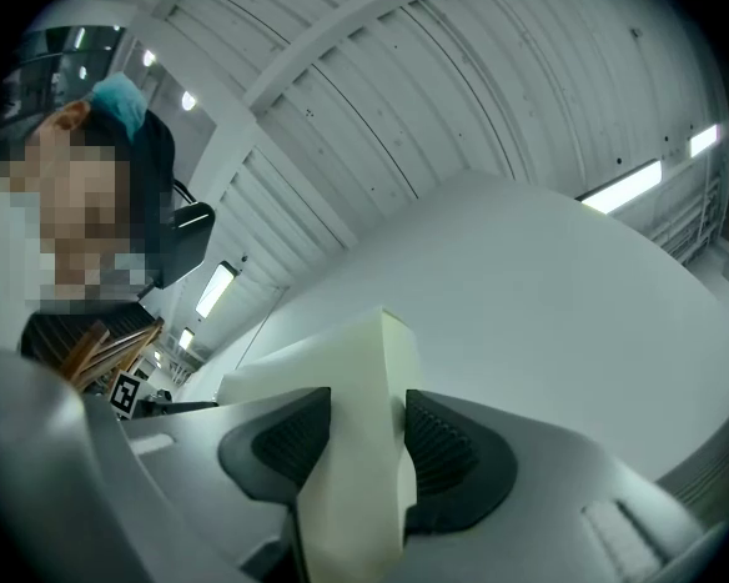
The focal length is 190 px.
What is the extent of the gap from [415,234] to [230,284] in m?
1.668

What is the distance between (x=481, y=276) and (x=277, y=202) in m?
1.625

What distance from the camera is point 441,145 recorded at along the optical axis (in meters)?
1.039

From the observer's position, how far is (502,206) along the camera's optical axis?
0.538 m

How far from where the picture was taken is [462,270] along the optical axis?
1.526ft

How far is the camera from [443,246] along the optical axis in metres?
0.607

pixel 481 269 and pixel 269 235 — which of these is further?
pixel 269 235

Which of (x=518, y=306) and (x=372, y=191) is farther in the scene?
(x=372, y=191)

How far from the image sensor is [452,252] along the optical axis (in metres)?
0.550

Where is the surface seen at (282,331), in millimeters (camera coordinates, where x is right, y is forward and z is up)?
(-491, 1060, -238)

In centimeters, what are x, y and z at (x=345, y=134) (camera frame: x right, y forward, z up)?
(-13.6, 108.8, 109.0)

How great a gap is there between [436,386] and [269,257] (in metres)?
1.921

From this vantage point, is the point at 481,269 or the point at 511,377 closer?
the point at 511,377

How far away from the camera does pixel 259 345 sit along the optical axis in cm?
119.5

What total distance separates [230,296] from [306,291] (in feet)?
5.301

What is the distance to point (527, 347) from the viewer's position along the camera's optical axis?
0.233 metres

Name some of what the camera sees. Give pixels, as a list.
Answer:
- strip light (627, 185)

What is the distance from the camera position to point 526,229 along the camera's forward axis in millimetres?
398
